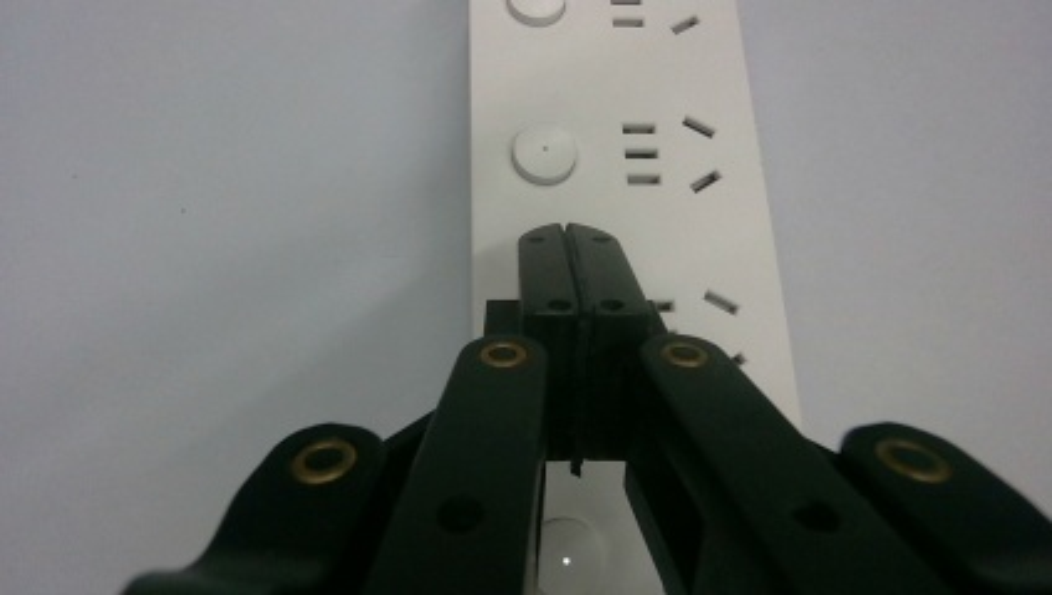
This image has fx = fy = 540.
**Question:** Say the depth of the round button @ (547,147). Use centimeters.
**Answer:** 12.8 cm.

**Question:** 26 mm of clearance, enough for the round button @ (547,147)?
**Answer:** Yes.

